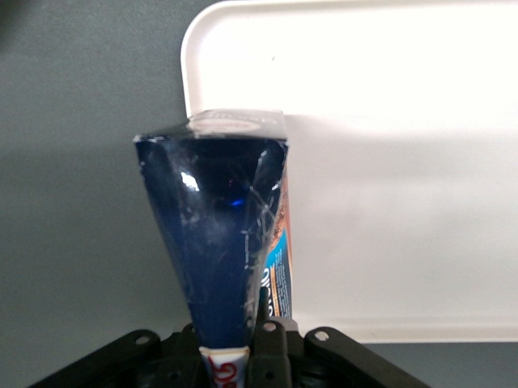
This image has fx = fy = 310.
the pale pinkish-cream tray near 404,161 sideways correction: right: 11.0cm
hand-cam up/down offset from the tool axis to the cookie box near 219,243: up: 5.4cm
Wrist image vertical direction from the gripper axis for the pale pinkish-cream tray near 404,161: up
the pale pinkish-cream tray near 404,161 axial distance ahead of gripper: 6.1cm
